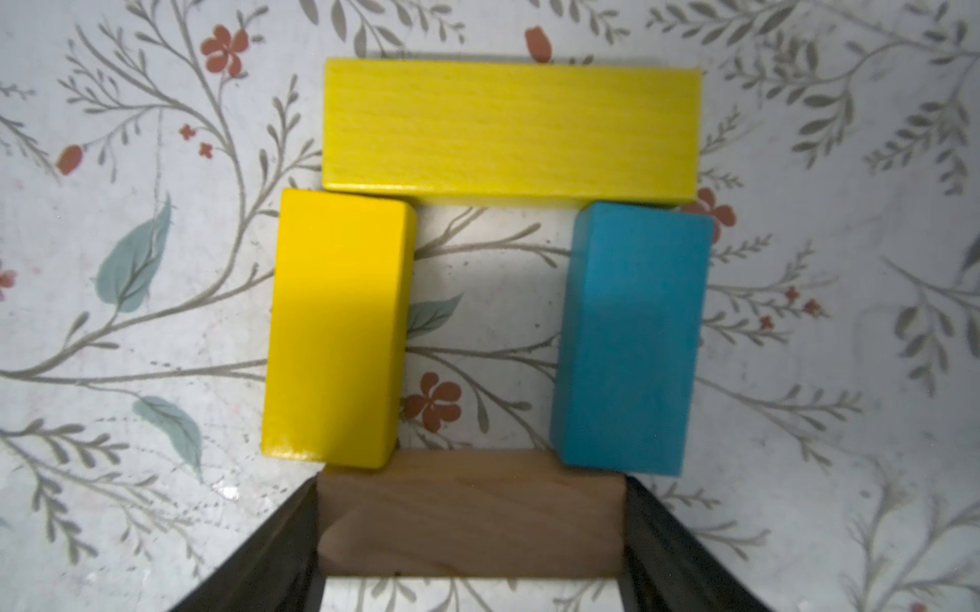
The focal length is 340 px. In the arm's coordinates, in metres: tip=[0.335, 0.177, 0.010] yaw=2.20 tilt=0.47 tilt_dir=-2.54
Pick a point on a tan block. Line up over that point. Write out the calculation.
Tan block: at (470, 516)
Spot straight below the gripper: (477, 496)
Offset right in the picture ≈ -0.002 m
Offset up in the picture ≈ 0.001 m
Picture right, in the arm's axes = (cos(yaw), sin(yaw)) = (cos(2.20), sin(2.20)) = (-0.589, 0.808)
Picture up, in the arm's axes = (-sin(yaw), cos(yaw)) = (-0.808, -0.589)
Move = offset right × picture right + offset up × picture up = -0.002 × (-0.589, 0.808) + 0.001 × (-0.808, -0.589) = (0.000, -0.002) m
Target = tip + move = (0.335, 0.177) + (0.000, -0.002) = (0.335, 0.175) m
Length of the move = √(0.000² + (-0.002)²) = 0.002 m
Lined up before moving (within 0.02 m)? 0.002 < 0.02, so yes
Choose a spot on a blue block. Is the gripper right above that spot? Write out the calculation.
Blue block: at (631, 340)
Spot straight below the gripper: (477, 496)
Offset right in the picture ≈ 0.037 m
Offset up in the picture ≈ 0.041 m
Picture right, in the arm's axes = (cos(yaw), sin(yaw)) = (cos(2.20), sin(2.20)) = (-0.589, 0.808)
Picture up, in the arm's axes = (-sin(yaw), cos(yaw)) = (-0.808, -0.589)
Move = offset right × picture right + offset up × picture up = 0.037 × (-0.589, 0.808) + 0.041 × (-0.808, -0.589) = (-0.055, 0.006) m
Target = tip + move = (0.335, 0.177) + (-0.055, 0.006) = (0.280, 0.183) m
Length of the move = √((-0.055)² + 0.006²) = 0.055 m
Lined up (within 0.02 m)? 0.055 ≥ 0.02, so no
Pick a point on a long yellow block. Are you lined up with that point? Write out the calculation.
Long yellow block: at (509, 126)
Spot straight below the gripper: (477, 496)
Offset right in the picture ≈ 0.008 m
Offset up in the picture ≈ 0.089 m
Picture right, in the arm's axes = (cos(yaw), sin(yaw)) = (cos(2.20), sin(2.20)) = (-0.589, 0.808)
Picture up, in the arm's axes = (-sin(yaw), cos(yaw)) = (-0.808, -0.589)
Move = offset right × picture right + offset up × picture up = 0.008 × (-0.589, 0.808) + 0.089 × (-0.808, -0.589) = (-0.077, -0.046) m
Target = tip + move = (0.335, 0.177) + (-0.077, -0.046) = (0.258, 0.131) m
Length of the move = √((-0.077)² + (-0.046)²) = 0.090 m
Lined up (within 0.02 m)? 0.090 ≥ 0.02, so no
